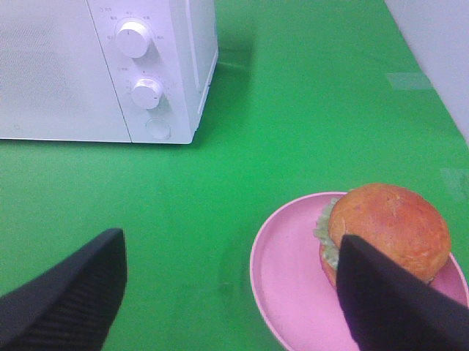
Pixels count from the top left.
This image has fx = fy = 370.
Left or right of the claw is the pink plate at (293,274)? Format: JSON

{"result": "right"}

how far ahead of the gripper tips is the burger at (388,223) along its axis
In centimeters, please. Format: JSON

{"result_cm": 17}

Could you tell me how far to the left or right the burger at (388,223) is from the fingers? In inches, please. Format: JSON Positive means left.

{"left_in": -5}

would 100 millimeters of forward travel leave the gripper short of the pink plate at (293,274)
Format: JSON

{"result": true}

